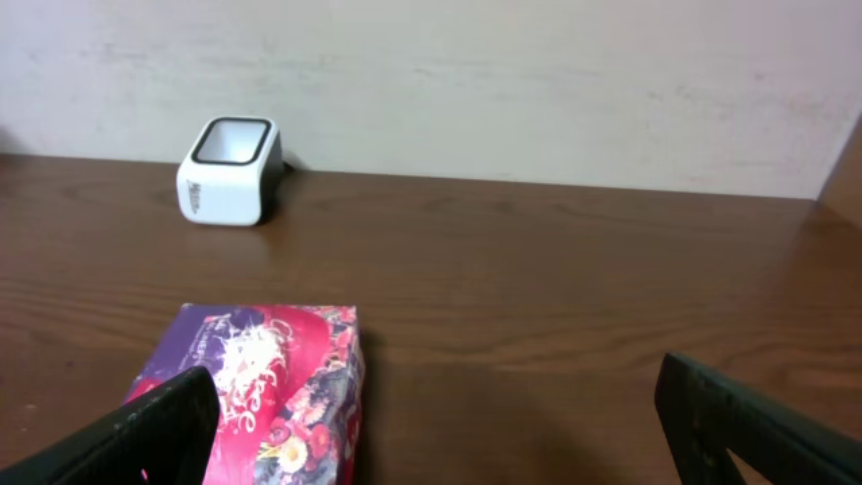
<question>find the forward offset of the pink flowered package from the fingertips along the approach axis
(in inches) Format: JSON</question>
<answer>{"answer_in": 4.6}</answer>
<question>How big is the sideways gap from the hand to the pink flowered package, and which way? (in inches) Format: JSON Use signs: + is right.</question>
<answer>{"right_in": -3.2}</answer>
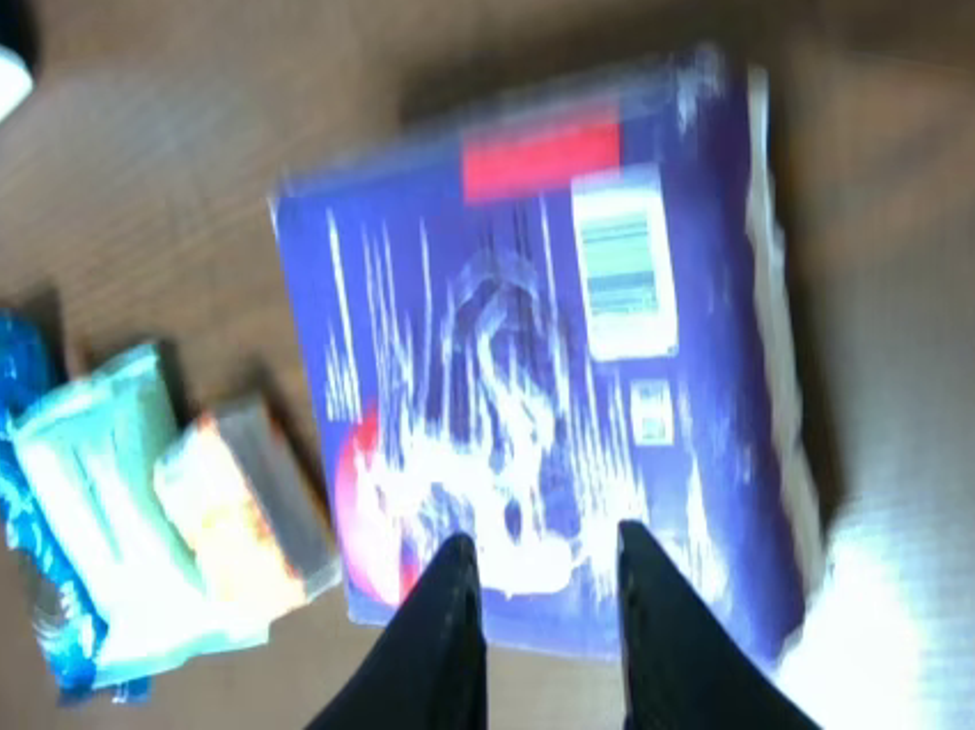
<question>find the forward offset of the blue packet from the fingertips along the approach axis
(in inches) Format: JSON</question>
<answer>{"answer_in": 8.7}</answer>
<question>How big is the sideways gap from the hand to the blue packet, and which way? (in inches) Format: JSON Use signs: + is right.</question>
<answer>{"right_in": -9.2}</answer>
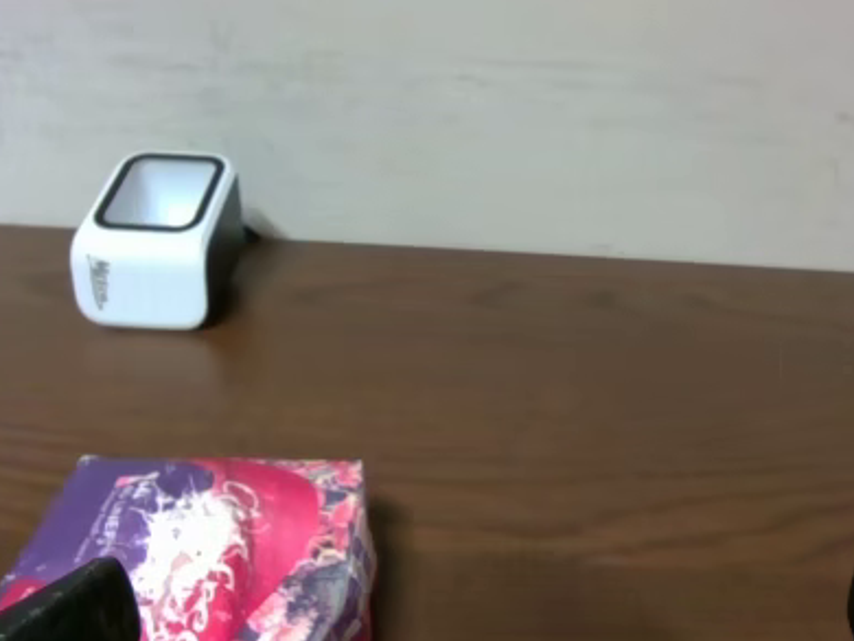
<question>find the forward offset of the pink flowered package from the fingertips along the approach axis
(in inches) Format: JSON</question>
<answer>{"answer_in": 4.7}</answer>
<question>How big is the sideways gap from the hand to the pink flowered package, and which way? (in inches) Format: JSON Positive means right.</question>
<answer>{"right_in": -3.3}</answer>
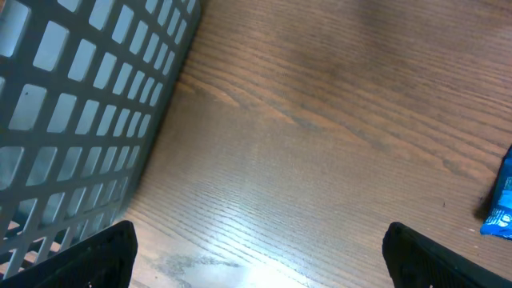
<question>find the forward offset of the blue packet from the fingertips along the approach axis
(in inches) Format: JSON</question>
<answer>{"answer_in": 5.2}</answer>
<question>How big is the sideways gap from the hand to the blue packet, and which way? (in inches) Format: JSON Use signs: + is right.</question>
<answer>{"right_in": 9.8}</answer>
